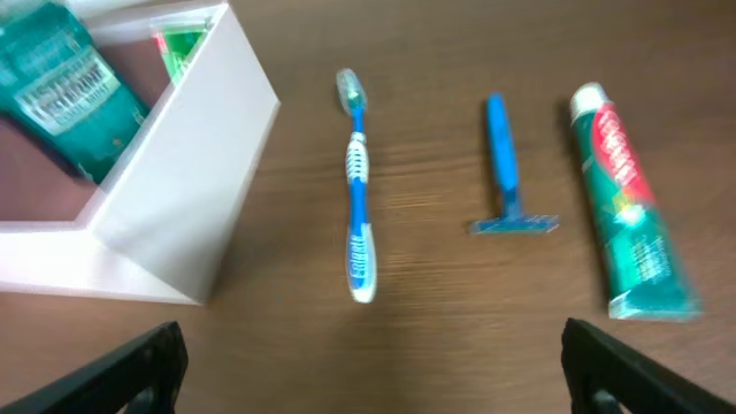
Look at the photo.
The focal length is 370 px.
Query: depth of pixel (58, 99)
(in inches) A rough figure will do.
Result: ~10 inches
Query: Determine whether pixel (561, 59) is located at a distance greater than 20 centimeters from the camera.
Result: Yep
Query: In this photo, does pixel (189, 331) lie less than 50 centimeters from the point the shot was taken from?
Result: Yep
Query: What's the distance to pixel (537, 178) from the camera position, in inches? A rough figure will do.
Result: ~9 inches
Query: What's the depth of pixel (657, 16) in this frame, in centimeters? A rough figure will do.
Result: ~29 centimeters
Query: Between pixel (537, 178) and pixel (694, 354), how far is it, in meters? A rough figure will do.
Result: ~0.11 meters
